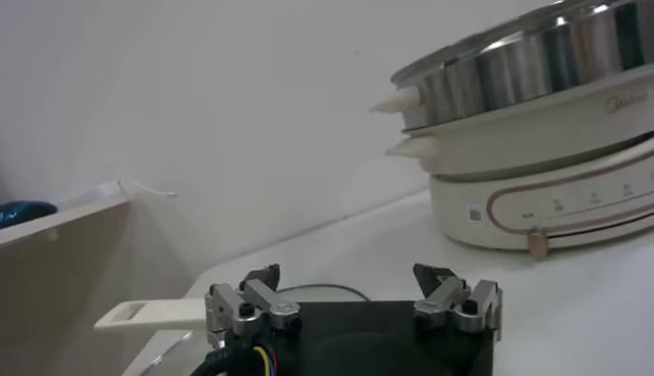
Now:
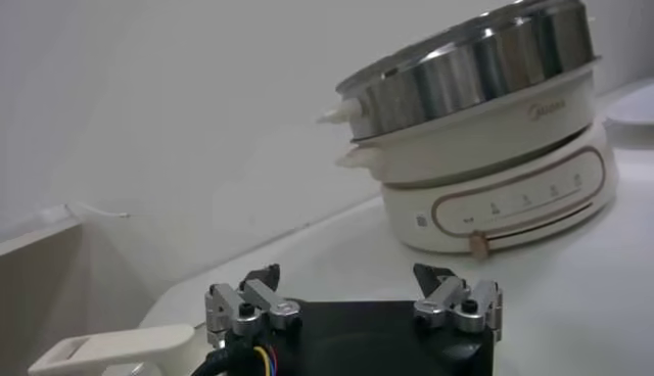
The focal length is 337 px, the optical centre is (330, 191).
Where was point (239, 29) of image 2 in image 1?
[291, 19]
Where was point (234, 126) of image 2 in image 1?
[280, 114]
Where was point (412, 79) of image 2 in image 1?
[474, 68]
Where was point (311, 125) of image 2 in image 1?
[355, 117]
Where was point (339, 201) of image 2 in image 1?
[378, 196]
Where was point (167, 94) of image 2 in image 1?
[217, 80]
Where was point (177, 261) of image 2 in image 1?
[216, 243]
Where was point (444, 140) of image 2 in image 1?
[508, 131]
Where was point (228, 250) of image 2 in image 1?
[265, 237]
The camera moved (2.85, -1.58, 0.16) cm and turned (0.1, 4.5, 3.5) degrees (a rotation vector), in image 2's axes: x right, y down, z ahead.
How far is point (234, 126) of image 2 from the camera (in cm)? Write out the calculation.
Same point in image 1: (280, 114)
Lens distortion: small
Corrected for the turn = (280, 114) rotated by (-0.1, -4.5, -3.5) degrees = (248, 117)
Shift in x = 248 - 234 = 14 px
Pixels from centre = 248 - 330 = -82 px
Depth = (focal length · move right - pixels from centre · move ahead) / shift = (337 · 2.85 - (-82) · 0.16) / 14 = (960.45 - (-13.12)) / 14 = 973.57 / 14 = 69.5 cm
